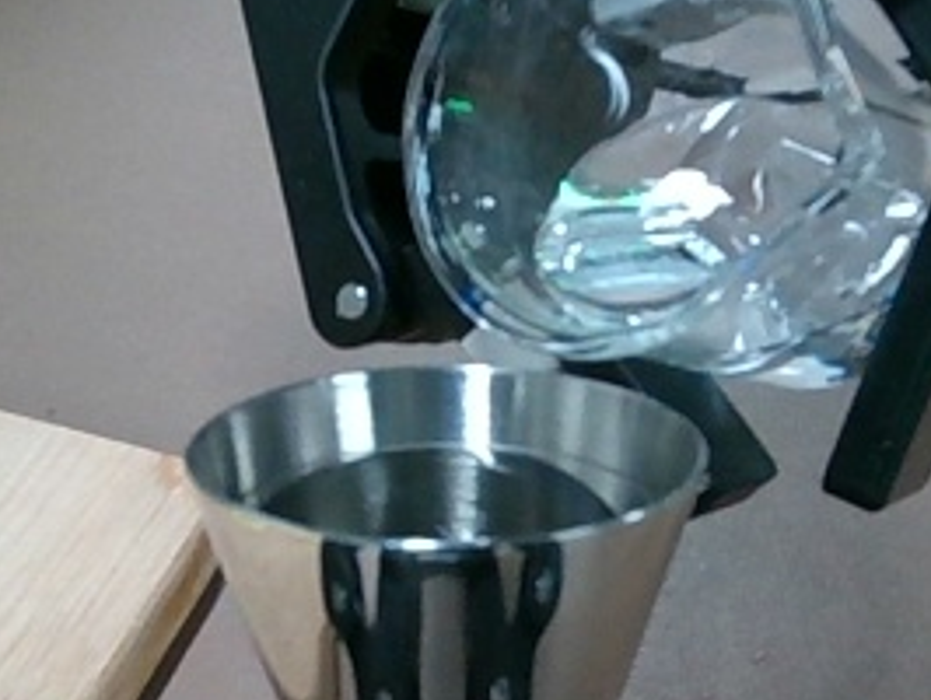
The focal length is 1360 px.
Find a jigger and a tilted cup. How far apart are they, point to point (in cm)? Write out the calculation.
Jigger: pixel (442, 586), depth ~ 10.4 cm
Tilted cup: pixel (666, 134), depth ~ 17.0 cm
Gap in the image plane ~ 5.4 cm
Depth gap = 17.0 - 10.4 = 6.6 cm
Total distance = sqrt(gap in the image plane**2 + depth gap**2) = sqrt(5.4**2 + 6.6**2) = 8.5 cm
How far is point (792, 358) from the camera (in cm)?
17.1
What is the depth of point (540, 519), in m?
0.138
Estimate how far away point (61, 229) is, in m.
0.340
